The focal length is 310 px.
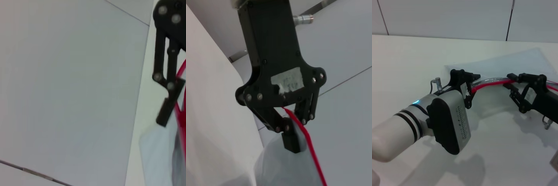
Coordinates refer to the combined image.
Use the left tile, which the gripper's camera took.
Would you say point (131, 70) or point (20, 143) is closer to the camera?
point (20, 143)

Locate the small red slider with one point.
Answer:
[183,118]

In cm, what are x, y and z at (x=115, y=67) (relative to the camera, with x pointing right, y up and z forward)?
(4.0, 4.6, 55.9)

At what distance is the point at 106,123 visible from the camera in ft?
1.661

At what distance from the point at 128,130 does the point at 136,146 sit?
0.037 m

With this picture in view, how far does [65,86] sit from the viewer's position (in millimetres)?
495

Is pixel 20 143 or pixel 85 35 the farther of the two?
pixel 85 35

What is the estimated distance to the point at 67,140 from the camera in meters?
0.463

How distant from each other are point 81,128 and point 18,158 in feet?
0.358

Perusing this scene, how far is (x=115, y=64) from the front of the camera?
562 mm

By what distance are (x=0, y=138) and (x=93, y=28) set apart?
0.267 m

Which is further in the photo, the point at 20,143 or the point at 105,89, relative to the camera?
the point at 105,89

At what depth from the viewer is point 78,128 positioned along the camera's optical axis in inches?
18.87

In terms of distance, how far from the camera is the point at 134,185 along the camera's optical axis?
45.2 centimetres

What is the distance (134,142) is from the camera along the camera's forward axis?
50.8 cm

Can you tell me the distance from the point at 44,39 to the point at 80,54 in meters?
0.066

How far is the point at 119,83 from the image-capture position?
21.63 inches

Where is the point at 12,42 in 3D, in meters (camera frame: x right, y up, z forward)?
(-0.124, 0.079, 0.479)
